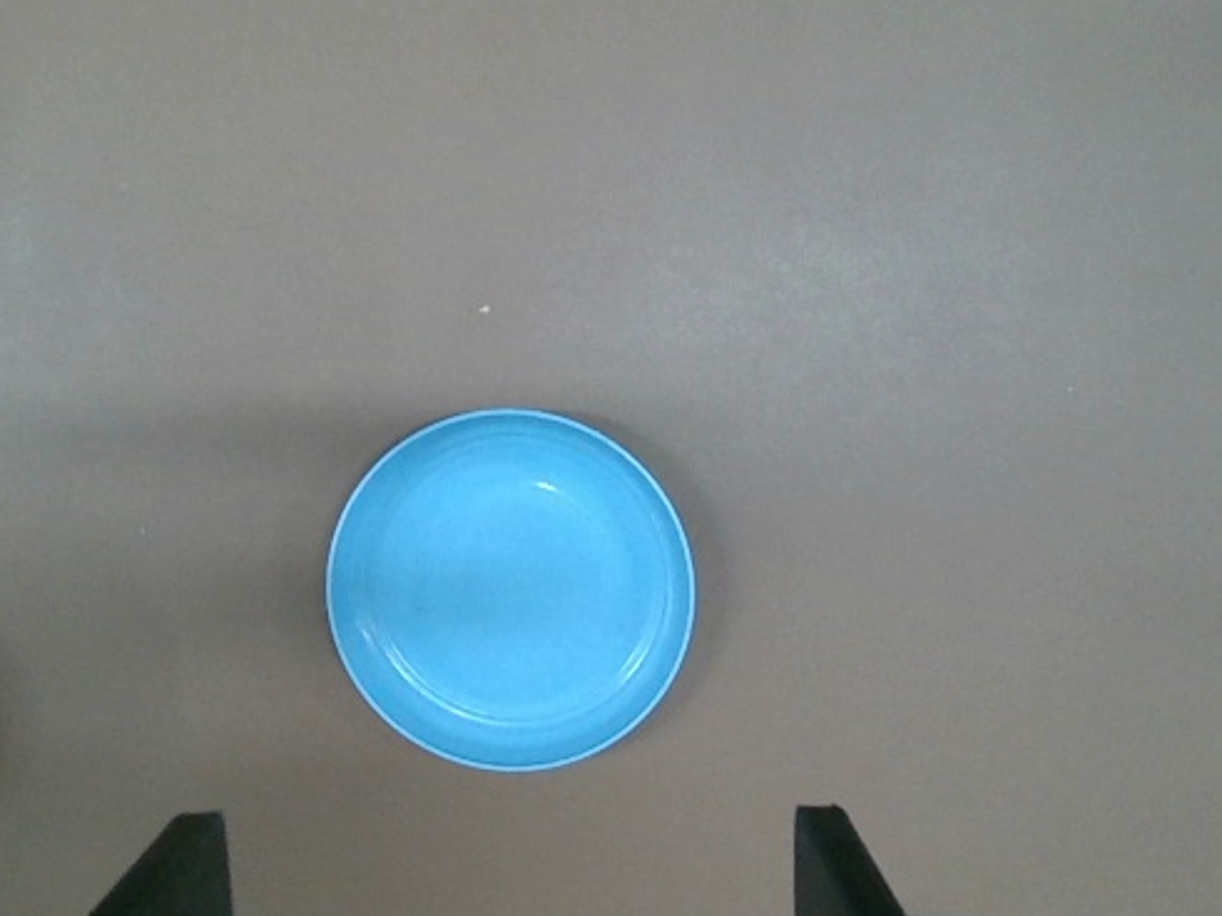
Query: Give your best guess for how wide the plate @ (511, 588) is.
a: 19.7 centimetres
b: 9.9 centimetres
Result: a
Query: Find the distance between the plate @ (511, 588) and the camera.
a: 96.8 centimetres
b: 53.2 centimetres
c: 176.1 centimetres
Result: b
